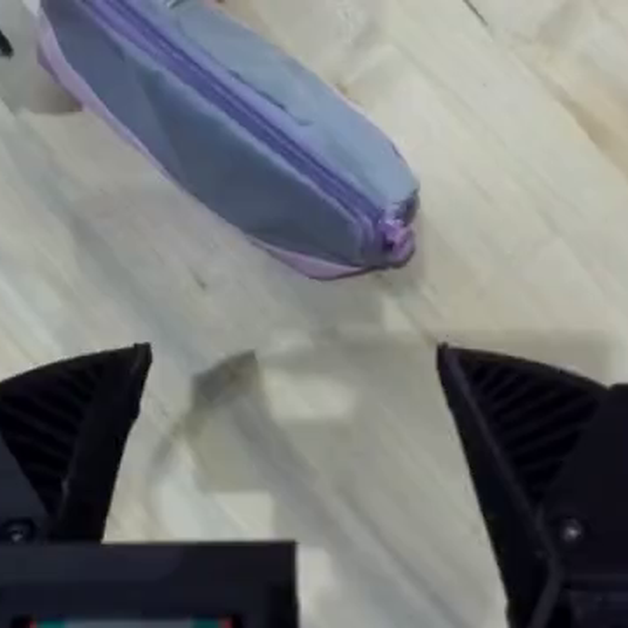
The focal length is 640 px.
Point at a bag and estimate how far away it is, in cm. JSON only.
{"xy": [232, 116], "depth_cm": 26.4}
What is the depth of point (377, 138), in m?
0.31
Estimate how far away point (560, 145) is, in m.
0.34
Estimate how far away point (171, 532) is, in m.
0.36
